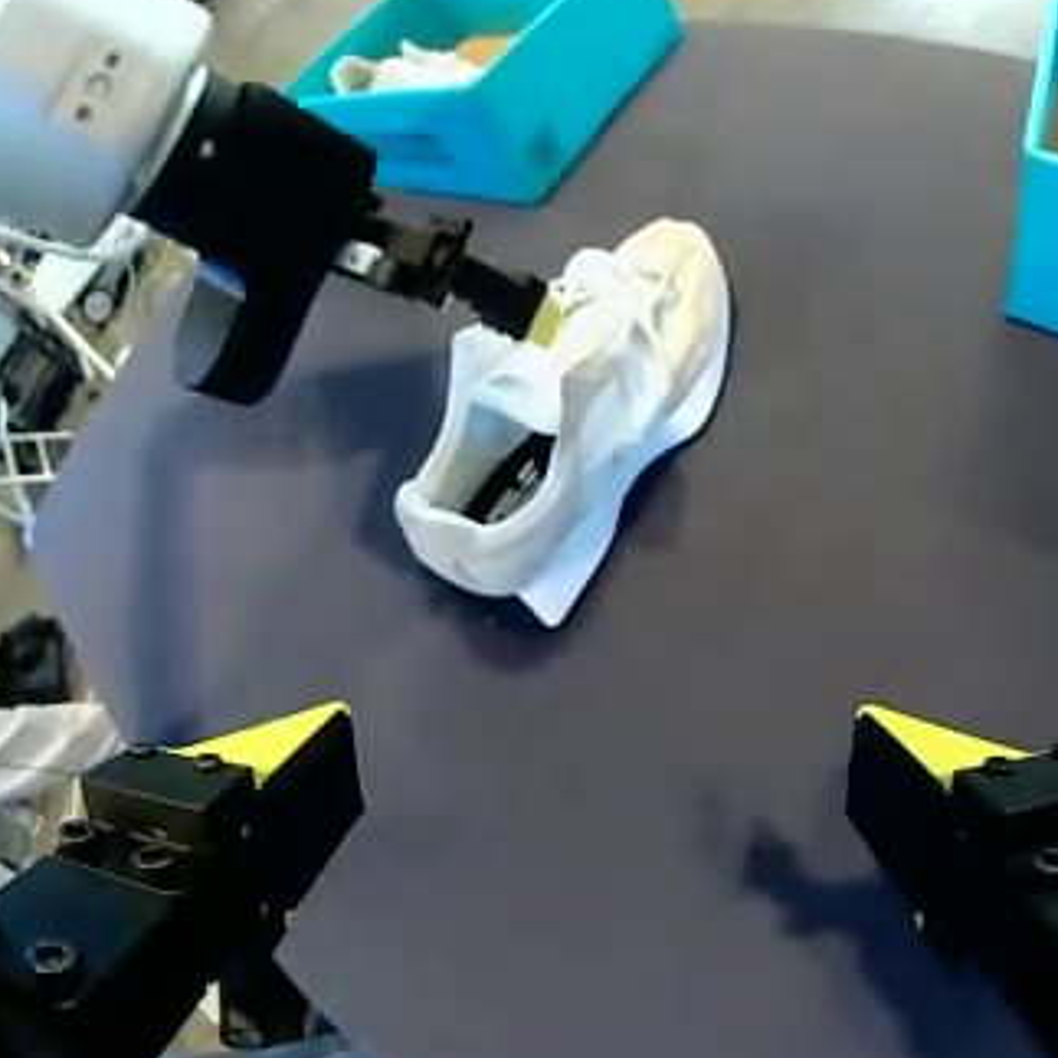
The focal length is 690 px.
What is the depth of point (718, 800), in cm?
33.7
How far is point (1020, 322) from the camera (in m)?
0.389
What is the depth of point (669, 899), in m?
0.320
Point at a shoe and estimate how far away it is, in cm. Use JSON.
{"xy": [555, 424], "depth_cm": 36.0}
